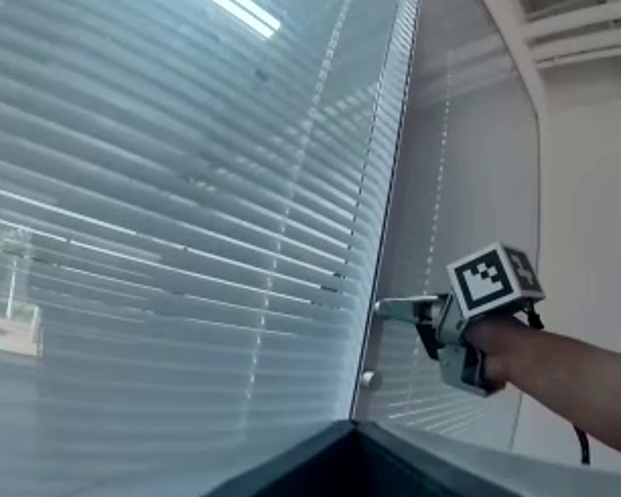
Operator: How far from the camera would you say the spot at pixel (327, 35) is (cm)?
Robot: The spot at pixel (327, 35) sits about 43.6 centimetres away.
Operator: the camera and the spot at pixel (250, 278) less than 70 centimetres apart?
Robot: Yes
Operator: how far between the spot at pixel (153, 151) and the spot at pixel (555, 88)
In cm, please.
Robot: It's about 212.5 centimetres.
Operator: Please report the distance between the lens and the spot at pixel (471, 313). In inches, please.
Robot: Its depth is about 11.2 inches.
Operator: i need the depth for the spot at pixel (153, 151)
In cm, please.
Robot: I'd estimate 28.2 centimetres.
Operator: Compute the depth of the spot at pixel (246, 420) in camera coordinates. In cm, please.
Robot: Maybe 32.5 centimetres.
